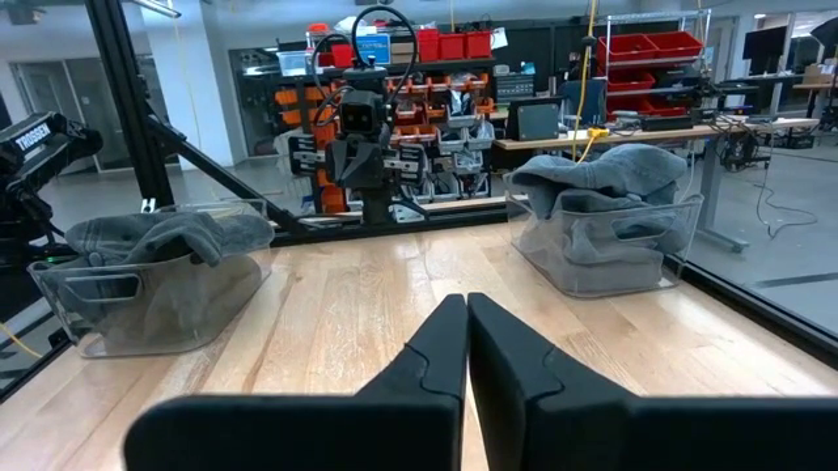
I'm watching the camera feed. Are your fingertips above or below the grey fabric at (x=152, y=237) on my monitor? below
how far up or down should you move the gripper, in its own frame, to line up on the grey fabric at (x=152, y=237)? 9.0 cm down
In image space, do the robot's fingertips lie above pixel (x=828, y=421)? yes
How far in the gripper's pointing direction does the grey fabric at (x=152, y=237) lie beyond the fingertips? 29.2 cm
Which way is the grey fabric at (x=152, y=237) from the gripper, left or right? left
